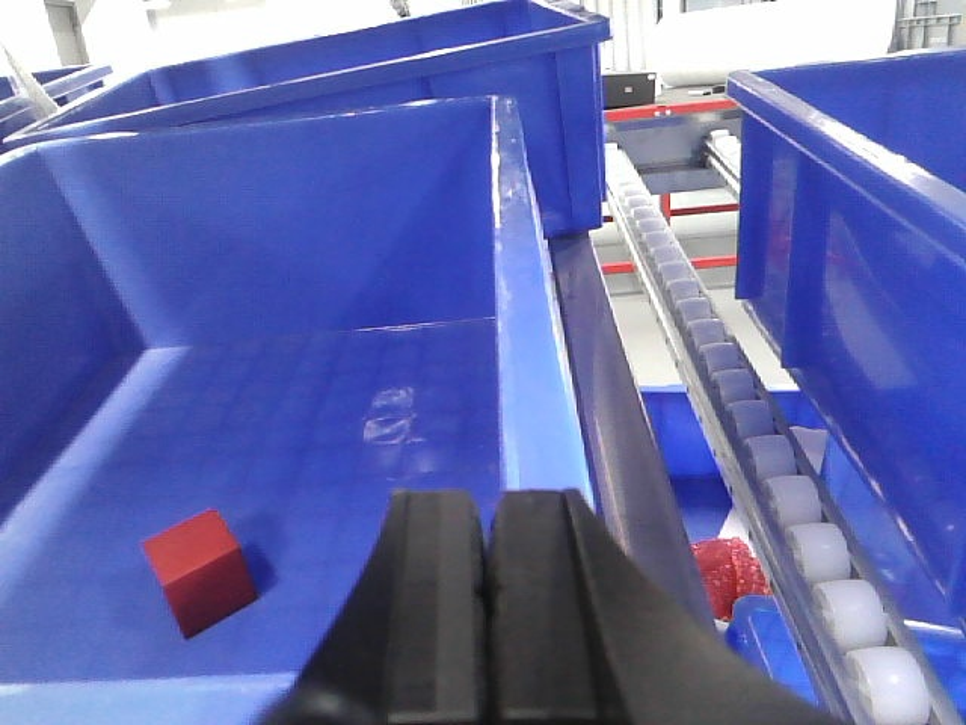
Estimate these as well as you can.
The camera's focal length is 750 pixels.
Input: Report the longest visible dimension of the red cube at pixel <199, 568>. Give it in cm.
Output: 4.8 centimetres.
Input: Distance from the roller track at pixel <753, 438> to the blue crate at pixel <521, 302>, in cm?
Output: 25.0 centimetres.
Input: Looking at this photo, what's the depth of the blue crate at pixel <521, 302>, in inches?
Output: 9.3 inches.
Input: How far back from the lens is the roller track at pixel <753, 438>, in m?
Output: 0.430 metres.
